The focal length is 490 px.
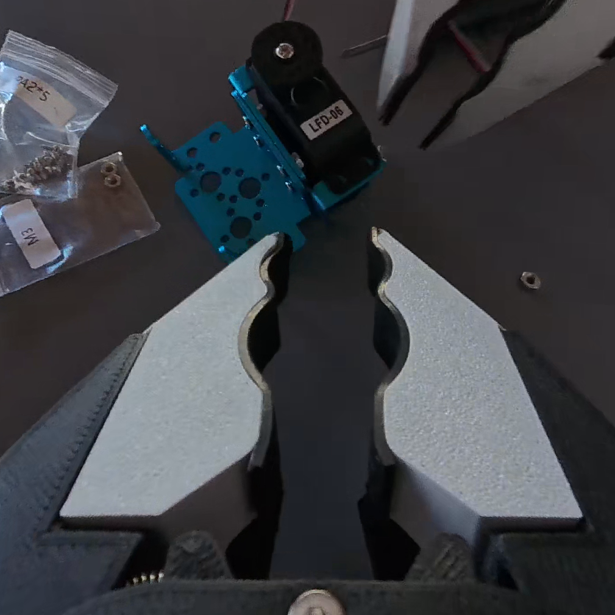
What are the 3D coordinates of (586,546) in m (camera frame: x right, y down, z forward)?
(0.034, 0.029, 0.060)

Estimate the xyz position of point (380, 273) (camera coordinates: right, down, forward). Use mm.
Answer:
(19, -9, 124)

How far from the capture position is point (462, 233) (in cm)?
18.4

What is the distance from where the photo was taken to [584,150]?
202mm

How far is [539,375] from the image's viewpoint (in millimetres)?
84

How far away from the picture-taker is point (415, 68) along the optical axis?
6.30 inches

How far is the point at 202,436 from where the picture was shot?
7.7 centimetres

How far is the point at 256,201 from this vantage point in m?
0.174

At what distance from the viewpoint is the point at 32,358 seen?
6.27 inches

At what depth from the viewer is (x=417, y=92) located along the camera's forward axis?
20.9cm

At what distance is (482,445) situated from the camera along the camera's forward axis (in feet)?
0.239

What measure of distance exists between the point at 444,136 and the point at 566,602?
0.153 m

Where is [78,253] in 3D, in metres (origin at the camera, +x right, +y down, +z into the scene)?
(-0.078, -0.019, 0.172)
